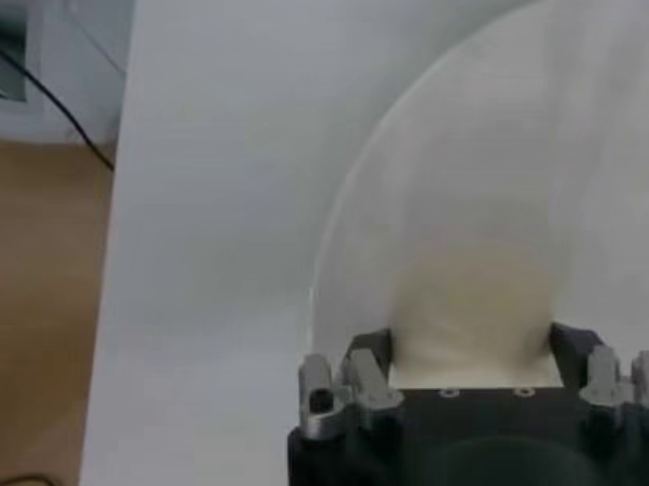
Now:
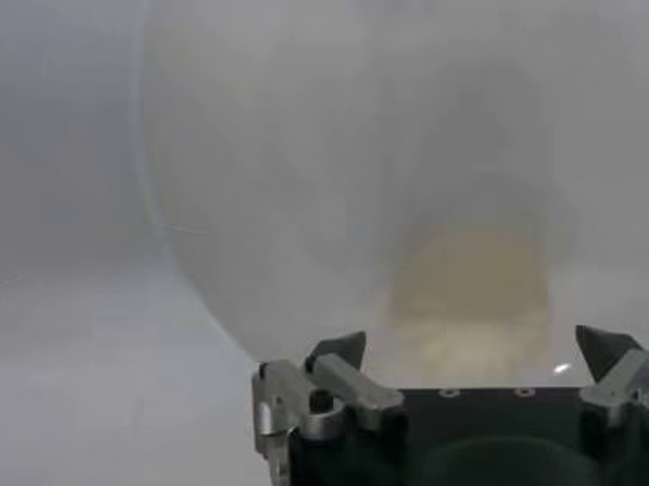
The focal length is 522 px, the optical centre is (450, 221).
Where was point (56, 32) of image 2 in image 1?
[248, 205]
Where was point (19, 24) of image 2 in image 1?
[219, 196]
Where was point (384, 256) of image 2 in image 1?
hidden
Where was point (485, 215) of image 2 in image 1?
hidden
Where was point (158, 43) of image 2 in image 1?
[344, 235]
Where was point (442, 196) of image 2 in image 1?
hidden
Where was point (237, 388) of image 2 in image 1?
out of view
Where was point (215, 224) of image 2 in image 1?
hidden
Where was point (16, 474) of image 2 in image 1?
out of view
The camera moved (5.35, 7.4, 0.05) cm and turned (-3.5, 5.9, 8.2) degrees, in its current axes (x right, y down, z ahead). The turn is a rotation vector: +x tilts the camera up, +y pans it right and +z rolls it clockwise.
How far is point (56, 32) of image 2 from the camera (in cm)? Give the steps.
In image 1: (248, 205)
Lens distortion: too large to triangulate
Depth ≈ 21.7 cm
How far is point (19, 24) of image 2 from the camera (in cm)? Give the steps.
In image 1: (219, 196)
Lens distortion: small
With the camera's turn undone = (219, 196) rotated by (3.5, -5.9, -8.2) degrees = (147, 201)
Shift in y = 201 - 24 = 177 px
Pixels from centre = 201 - 221 = -20 px
Depth = (focal length × move down - pixels from centre × move ahead) / shift = (522 × 7.4 - (-20) × 0.05) / 177 = (3862.8 - (-1)) / 177 = 3863.8 / 177 = 21.8 cm
